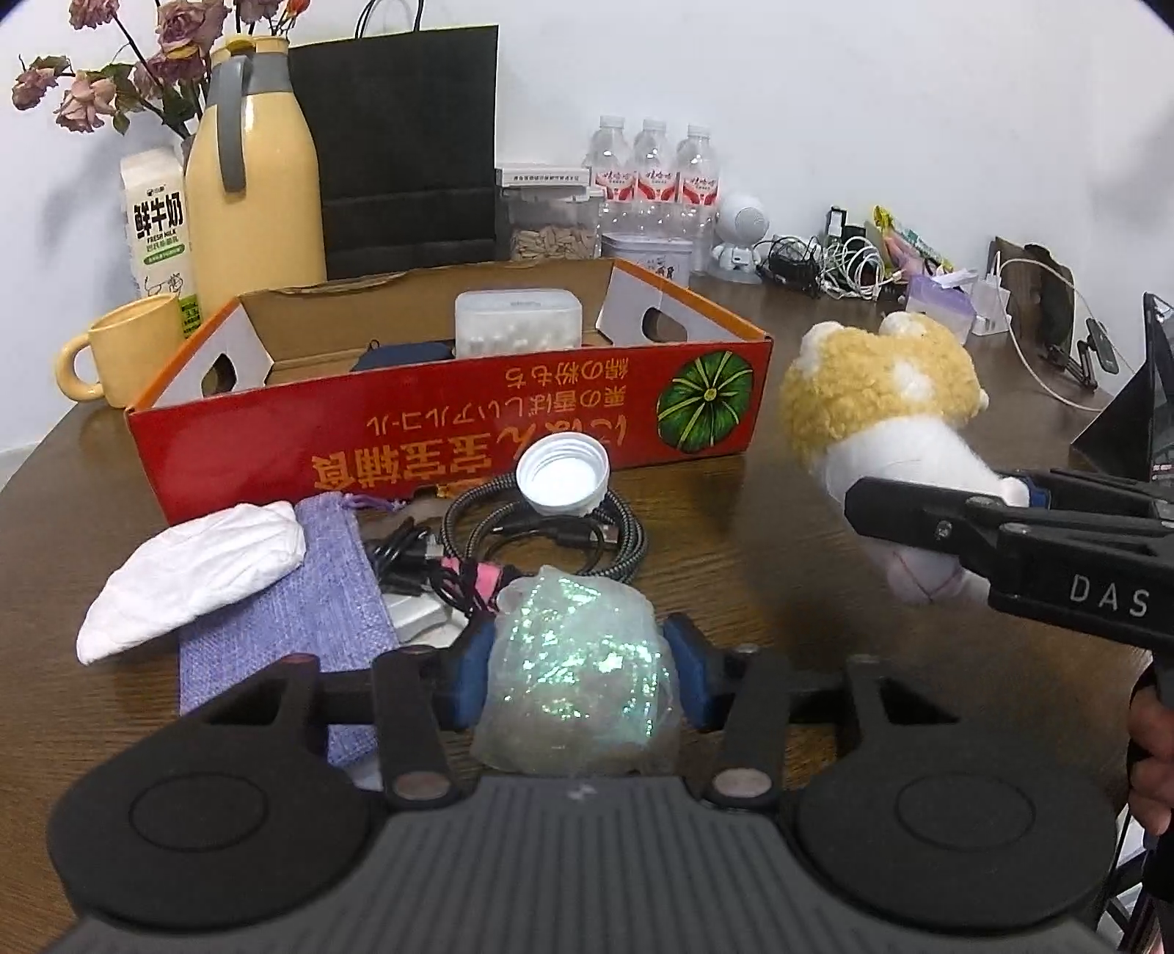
Prompt: How much is the width of the white bottle cap @ [564, 472] (millimetres)?
Response: 42 mm

Prompt: Range to the white bottle cap @ [564, 472] (millimetres)?
Response: 245 mm

Prompt: Taking depth into account, what's the distance between the purple cloth @ [328, 610] and the white bottle cap @ [564, 472] (millimetres)?
Response: 120 mm

Prompt: What's the 3D distance the white cloth @ [221, 558] to the yellow mug @ [136, 339] (millimetres)?
Response: 314 mm

